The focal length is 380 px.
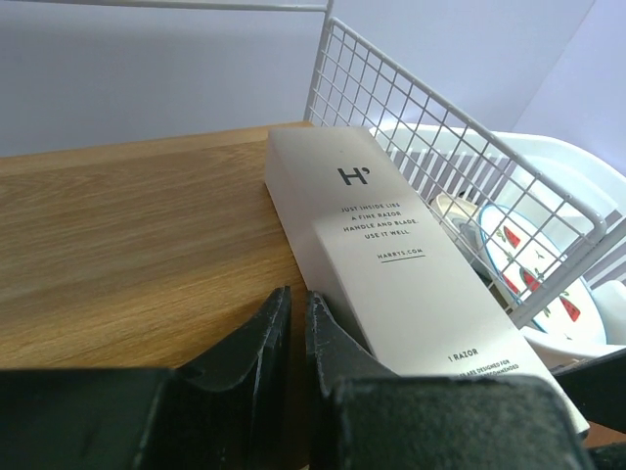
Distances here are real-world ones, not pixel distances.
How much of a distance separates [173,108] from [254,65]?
8.0cm

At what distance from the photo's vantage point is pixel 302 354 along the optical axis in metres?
0.145

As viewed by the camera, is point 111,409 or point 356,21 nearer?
point 111,409

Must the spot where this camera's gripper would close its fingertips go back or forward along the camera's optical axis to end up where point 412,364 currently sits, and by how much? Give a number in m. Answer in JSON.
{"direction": "back", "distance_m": 0.032}

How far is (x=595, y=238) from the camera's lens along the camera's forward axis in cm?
13.4

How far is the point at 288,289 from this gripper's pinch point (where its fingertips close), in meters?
0.007

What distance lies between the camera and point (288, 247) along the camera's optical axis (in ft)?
0.607

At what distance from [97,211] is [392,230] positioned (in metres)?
0.136

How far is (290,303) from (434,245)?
0.062 metres

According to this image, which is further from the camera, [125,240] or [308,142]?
[308,142]

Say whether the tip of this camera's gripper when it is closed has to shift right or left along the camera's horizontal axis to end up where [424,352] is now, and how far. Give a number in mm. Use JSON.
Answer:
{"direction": "right", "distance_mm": 41}

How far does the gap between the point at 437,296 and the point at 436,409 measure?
108mm

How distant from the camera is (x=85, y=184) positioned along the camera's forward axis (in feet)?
0.615

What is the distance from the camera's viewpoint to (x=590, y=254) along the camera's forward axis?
138mm

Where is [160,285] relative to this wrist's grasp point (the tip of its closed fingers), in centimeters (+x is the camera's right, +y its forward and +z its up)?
(-5.8, 0.9, 0.5)

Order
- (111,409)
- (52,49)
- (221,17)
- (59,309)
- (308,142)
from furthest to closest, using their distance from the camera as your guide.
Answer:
(221,17) > (52,49) > (308,142) > (59,309) > (111,409)

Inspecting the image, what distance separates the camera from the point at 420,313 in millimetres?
129

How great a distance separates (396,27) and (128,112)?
0.261 metres

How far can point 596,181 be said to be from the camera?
0.554 m

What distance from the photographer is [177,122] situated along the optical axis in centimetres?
33.3

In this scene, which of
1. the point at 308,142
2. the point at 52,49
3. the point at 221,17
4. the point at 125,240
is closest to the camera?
the point at 125,240

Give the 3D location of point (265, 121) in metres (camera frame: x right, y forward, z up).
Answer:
(-0.054, 0.382, 0.116)

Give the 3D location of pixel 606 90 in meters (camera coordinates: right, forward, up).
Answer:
(0.409, 0.536, 0.210)

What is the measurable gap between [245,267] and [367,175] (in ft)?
0.229

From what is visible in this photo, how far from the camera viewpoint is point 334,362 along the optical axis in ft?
0.268

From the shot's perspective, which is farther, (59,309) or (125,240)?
(125,240)

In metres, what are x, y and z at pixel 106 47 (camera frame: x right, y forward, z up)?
(-0.151, 0.266, 0.135)
